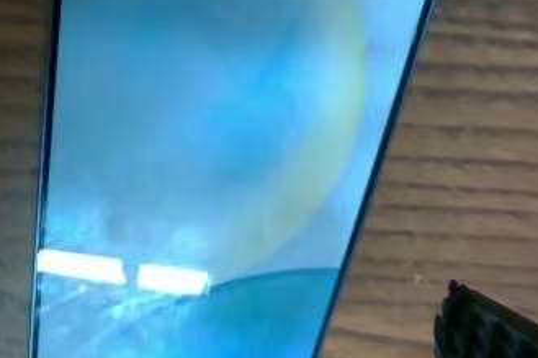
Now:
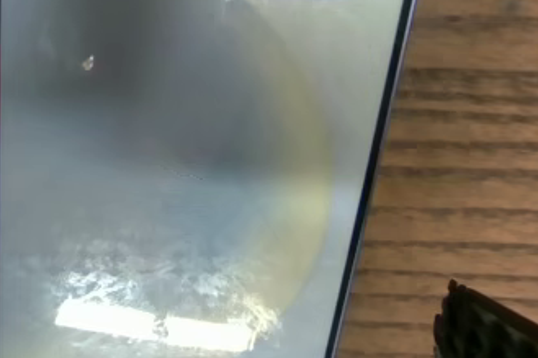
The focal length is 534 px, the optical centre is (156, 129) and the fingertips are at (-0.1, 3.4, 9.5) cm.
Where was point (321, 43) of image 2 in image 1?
out of view
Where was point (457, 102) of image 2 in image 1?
[479, 27]
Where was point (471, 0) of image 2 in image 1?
out of view
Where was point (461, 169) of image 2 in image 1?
[476, 90]
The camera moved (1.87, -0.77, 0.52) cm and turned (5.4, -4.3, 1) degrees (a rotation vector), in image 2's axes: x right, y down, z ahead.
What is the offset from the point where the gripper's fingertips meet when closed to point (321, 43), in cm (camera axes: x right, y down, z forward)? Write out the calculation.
In image 1: out of view, so can't triangulate
Depth by eye ≈ 10.1 cm
Right of the camera = (x − centre x) × depth / focal length = (321 − 156) × 10.1 / 534 = 3.1 cm
Down from the camera = (y − centre y) × depth / focal length = (43 − 129) × 10.1 / 534 = -1.6 cm
From the fingertips = (right, down, depth) − fingertips = (3.1, -1.6, 10.1) − (-0.1, 3.4, 9.5) = (3.2, -5.0, 0.6) cm
Between the fingers? no
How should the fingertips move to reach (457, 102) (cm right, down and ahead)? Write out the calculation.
In image 1: (479, 27)
Lens distortion: small
Without the rotation = (479, 27) rotated by (-5.4, 4.3, -1) degrees = (530, 69)
Shift in x = 530 − 457 = 73 px
Pixels from centre = 530 − 156 = 374 px
Depth = (focal length × move right − pixels from centre × move ahead) / shift = (534 × 1.87 − 374 × 0.52) / 73 = (998.58 − 194.48) / 73 = 804.1 / 73 = 11.0 cm
Right of the camera = (x − centre x) × depth / focal length = (457 − 156) × 11.0 / 534 = 6.2 cm
Down from the camera = (y − centre y) × depth / focal length = (102 − 129) × 11.0 / 534 = -0.6 cm
From the fingertips = (right, down, depth) − fingertips = (6.2, -0.6, 11.0) − (-0.1, 3.4, 9.5) = (6.3, -4.0, 1.5) cm
Between the fingers? no
